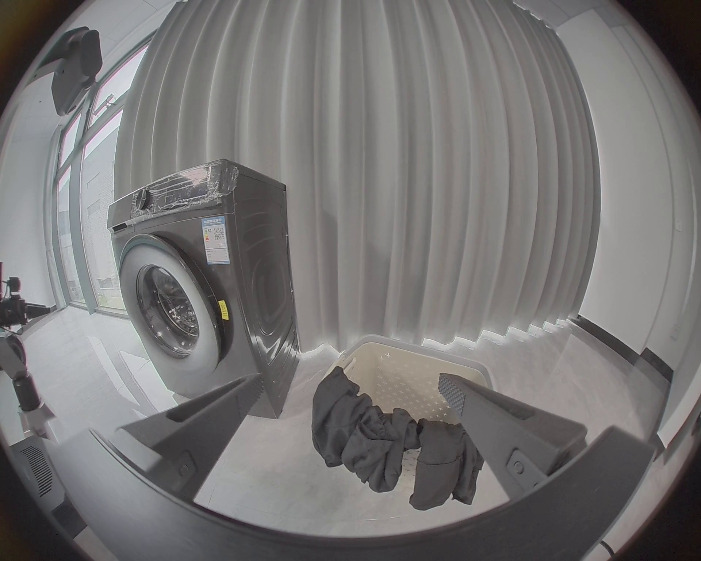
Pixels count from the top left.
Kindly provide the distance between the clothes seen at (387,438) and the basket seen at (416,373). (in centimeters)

28.4 centimeters

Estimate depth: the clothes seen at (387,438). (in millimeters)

268 millimeters

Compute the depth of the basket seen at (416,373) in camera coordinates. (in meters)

0.519 meters

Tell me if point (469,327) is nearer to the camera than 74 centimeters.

No

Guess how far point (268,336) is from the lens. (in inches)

22.6 inches

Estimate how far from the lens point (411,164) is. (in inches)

29.0 inches

